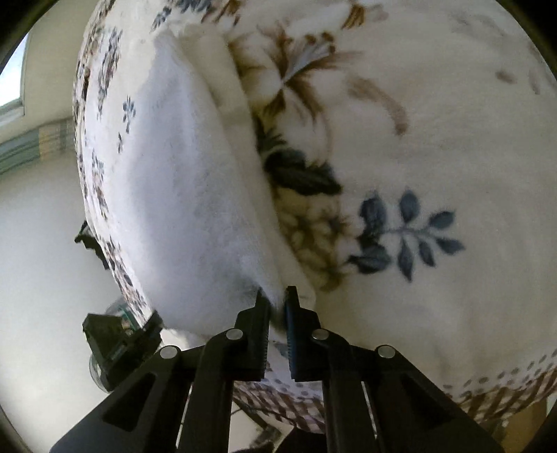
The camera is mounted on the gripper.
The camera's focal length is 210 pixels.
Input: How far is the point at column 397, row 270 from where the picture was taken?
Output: 13.7 centimetres.
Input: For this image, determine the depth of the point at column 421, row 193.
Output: 11.3 centimetres.
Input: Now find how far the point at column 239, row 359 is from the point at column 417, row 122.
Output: 15.5 centimetres.
